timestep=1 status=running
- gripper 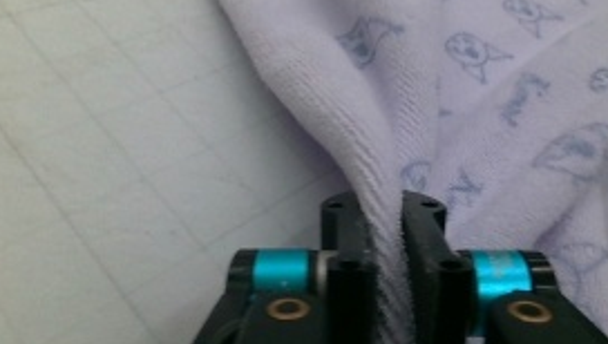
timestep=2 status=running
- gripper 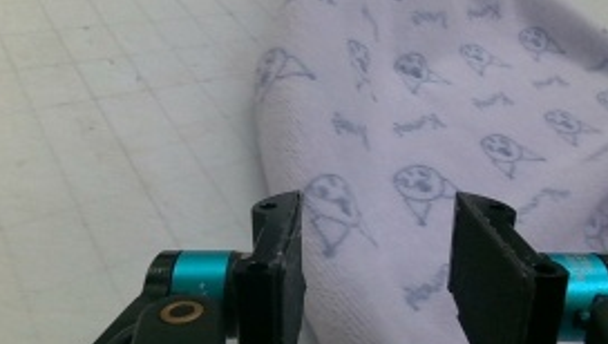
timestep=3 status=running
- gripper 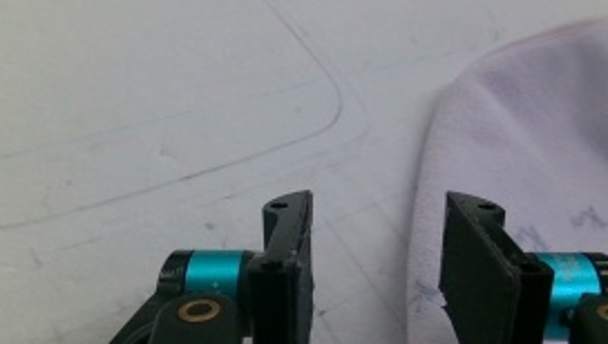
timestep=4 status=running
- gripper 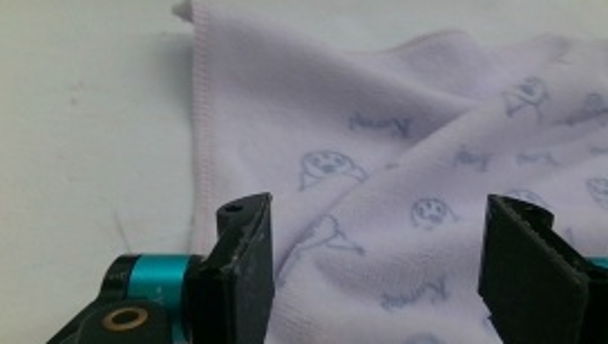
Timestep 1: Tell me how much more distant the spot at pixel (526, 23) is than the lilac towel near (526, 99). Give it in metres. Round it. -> Around 0.03 meters, I think.
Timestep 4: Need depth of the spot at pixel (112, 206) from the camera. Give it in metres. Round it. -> It's 0.16 meters away.
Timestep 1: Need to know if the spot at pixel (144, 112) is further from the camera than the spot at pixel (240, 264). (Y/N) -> Y.
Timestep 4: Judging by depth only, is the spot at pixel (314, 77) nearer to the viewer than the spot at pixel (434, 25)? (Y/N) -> Y.
